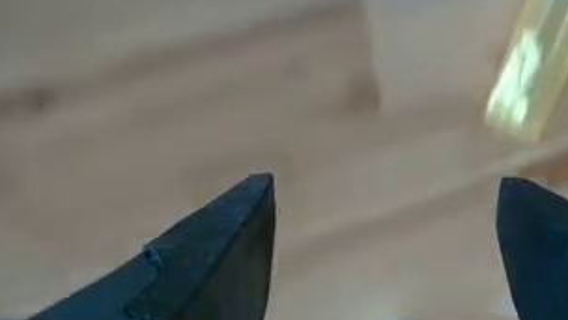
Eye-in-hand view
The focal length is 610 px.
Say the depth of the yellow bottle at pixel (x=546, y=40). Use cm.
23.3 centimetres.
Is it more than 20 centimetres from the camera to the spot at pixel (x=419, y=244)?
yes
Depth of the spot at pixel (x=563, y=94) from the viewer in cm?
The camera is 25.2 centimetres from the spot at pixel (x=563, y=94).
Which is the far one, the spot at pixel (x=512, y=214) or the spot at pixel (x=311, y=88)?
Farther: the spot at pixel (x=311, y=88)
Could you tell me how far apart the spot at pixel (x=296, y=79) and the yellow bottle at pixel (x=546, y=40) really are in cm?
It's about 10.3 centimetres.
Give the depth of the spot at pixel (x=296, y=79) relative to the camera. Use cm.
Around 23.2 centimetres.
